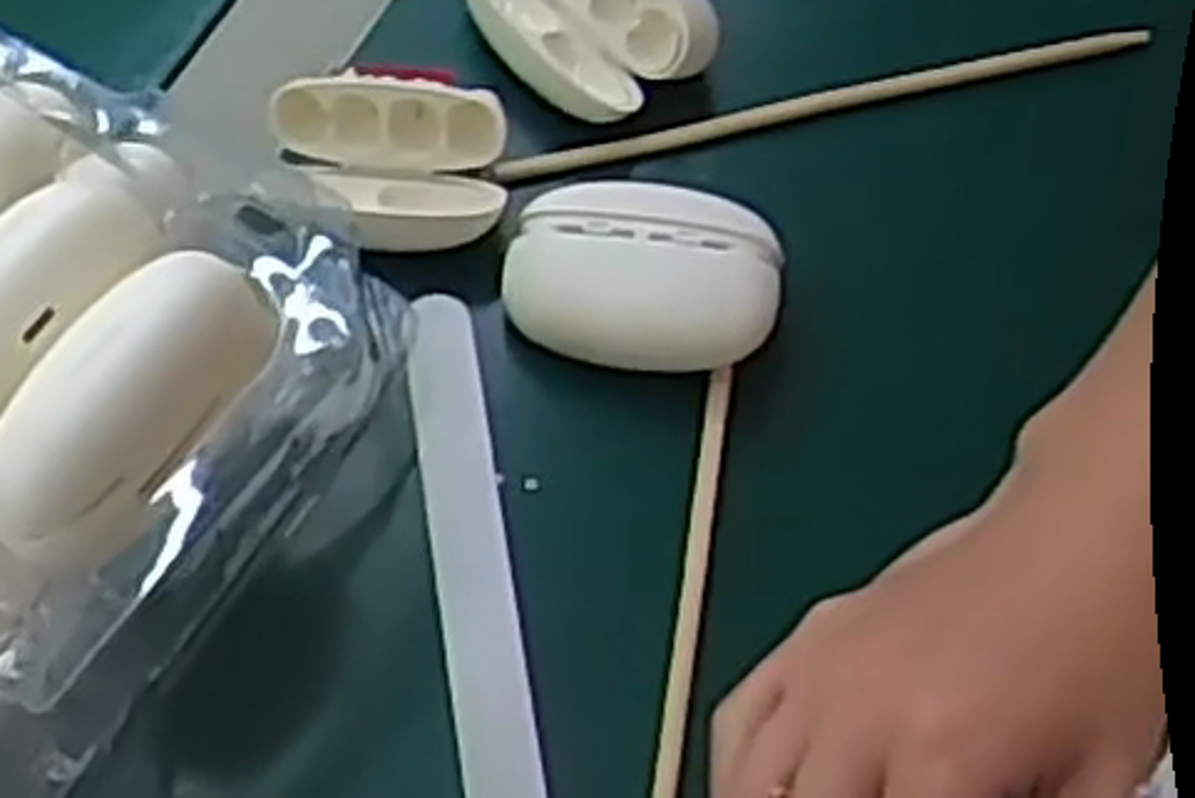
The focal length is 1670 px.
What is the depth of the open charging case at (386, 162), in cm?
44.3
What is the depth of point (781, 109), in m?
0.467
